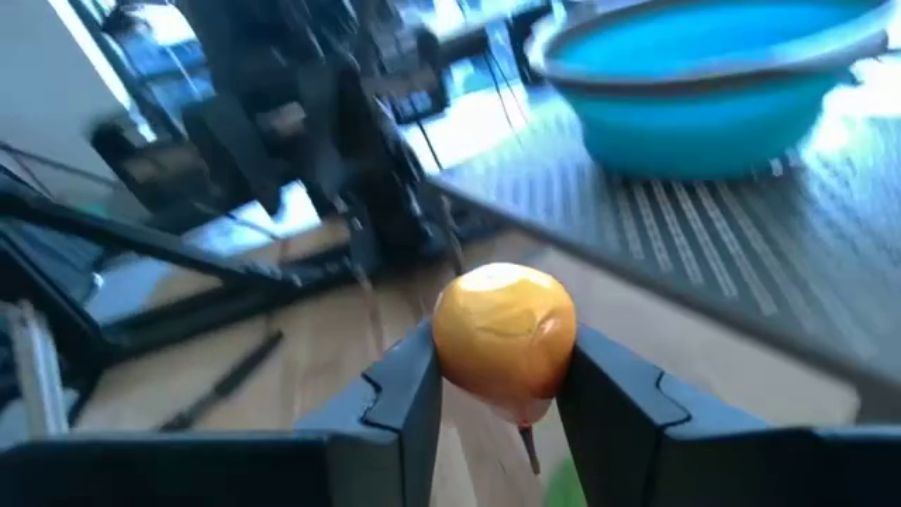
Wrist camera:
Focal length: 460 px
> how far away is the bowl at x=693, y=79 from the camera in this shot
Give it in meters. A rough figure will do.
The depth is 0.21 meters.
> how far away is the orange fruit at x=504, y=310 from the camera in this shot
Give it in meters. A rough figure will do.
The depth is 0.09 meters.
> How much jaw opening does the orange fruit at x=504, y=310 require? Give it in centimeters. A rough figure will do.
Probably around 3 centimeters.
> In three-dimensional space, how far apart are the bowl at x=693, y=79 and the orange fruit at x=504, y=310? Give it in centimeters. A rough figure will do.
Close to 18 centimeters.
